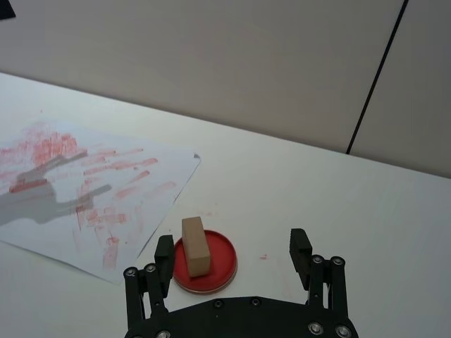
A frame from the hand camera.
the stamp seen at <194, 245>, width About 2.1 cm, judging by the image.
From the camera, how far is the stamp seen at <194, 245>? Maybe 23.9 cm.
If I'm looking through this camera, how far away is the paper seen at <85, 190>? Around 34.2 cm.
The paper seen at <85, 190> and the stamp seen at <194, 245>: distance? Straight line: 18.5 cm.
